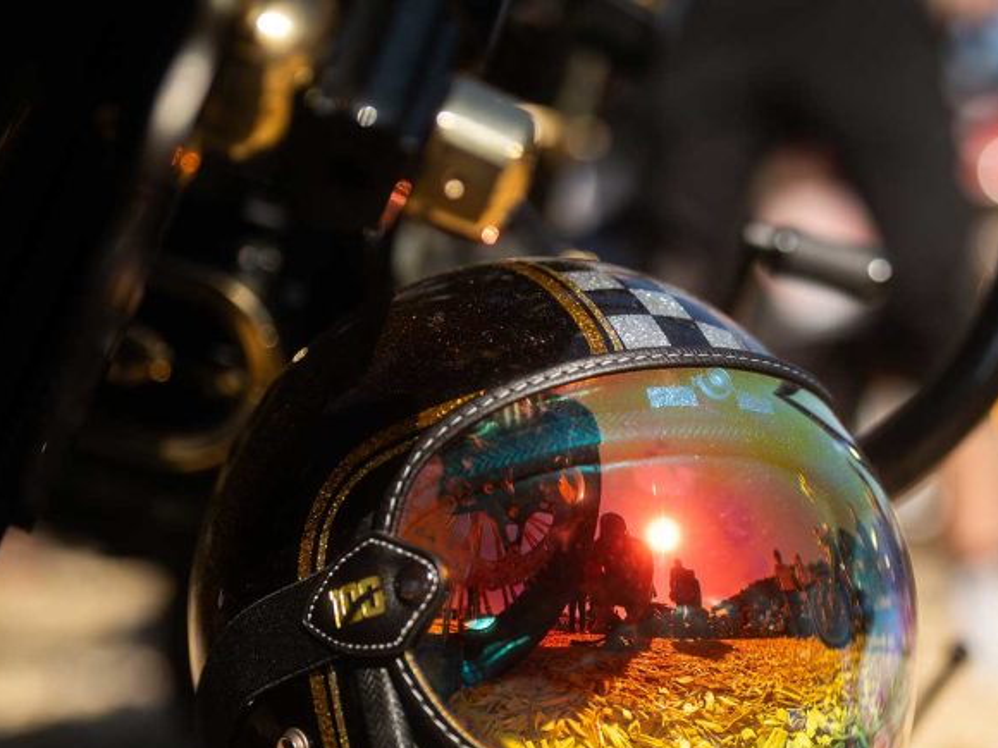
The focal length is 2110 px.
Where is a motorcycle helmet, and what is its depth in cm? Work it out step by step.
Pixel: (549, 602)
Endpoints: (197, 582), (909, 623)
Apparent size = √((909 − 197)² + (623 − 582)²) = 713 px
Real size ≈ 29.0 cm
Depth = focal length × real size ÷ apparent size = 2110 × 29.0 ÷ 713 = 85.8 cm
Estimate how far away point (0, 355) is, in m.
0.809
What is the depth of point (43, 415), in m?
0.787
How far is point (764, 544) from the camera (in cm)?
86.1
